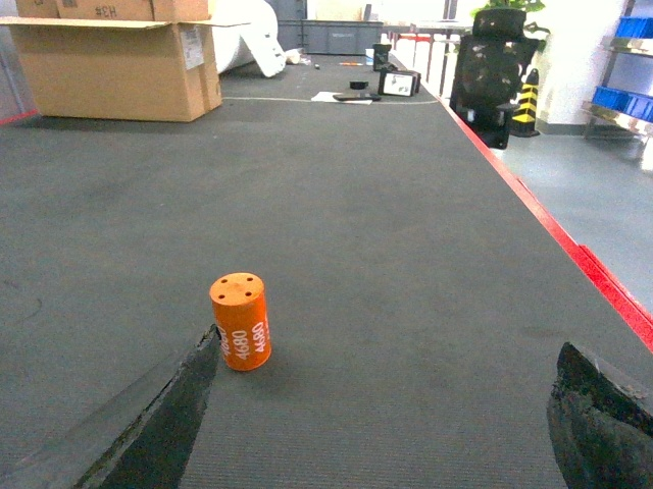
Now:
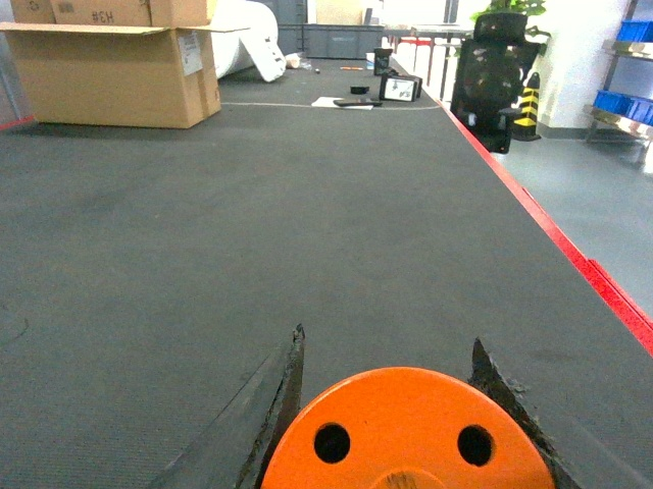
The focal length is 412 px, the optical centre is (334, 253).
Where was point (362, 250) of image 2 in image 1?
[361, 236]
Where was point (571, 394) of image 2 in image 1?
hidden
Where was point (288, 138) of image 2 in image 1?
[288, 131]
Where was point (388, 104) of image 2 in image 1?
[387, 99]
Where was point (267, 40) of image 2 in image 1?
[267, 35]
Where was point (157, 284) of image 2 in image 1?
[164, 267]
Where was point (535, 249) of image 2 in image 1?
[528, 235]
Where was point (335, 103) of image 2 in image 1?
[334, 97]
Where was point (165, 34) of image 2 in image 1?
[167, 28]
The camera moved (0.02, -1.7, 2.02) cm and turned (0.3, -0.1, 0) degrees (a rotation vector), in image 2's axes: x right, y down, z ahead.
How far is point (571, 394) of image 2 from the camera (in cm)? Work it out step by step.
In image 1: hidden, so can't triangulate
Estimated depth ≈ 37.2 cm
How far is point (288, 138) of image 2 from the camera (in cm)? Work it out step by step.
In image 1: (288, 131)
Lens distortion: small
Without the rotation = (288, 131) rotated by (-0.3, 0.1, 0) degrees = (289, 133)
Parallax in y = 133 - 138 = -5 px, too small to triangulate
Estimated depth ≈ 108.7 cm
